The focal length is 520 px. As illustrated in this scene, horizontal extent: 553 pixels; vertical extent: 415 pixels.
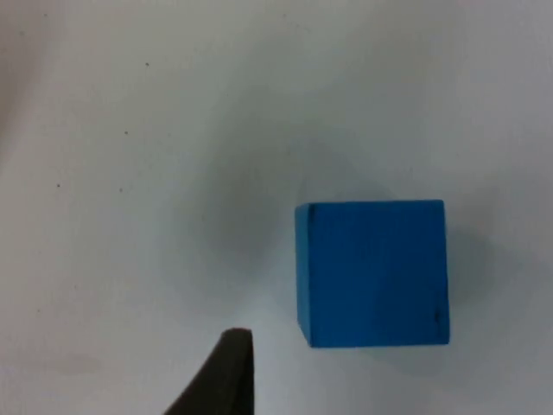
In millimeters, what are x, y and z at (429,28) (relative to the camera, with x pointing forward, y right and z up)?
(233, 67, 85)

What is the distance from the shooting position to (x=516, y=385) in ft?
0.749

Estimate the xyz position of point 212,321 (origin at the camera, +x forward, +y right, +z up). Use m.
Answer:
(0.223, -0.027, -0.042)

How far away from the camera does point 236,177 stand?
0.226 meters

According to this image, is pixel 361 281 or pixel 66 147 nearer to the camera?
pixel 361 281

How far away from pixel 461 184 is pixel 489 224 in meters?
0.021

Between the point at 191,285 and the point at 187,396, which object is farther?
the point at 191,285

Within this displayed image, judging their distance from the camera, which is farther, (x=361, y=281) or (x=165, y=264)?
(x=165, y=264)

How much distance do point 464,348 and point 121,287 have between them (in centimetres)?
14.8

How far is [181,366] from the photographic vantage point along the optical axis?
222mm

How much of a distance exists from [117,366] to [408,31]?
190mm

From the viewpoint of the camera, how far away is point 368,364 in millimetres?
226

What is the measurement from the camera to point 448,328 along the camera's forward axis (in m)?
0.177

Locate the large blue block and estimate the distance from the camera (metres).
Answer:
(372, 273), 0.176 metres

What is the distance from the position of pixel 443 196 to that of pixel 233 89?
0.336 feet

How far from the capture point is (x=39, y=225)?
22.2 cm

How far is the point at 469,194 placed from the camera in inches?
9.10

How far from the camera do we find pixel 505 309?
0.230m
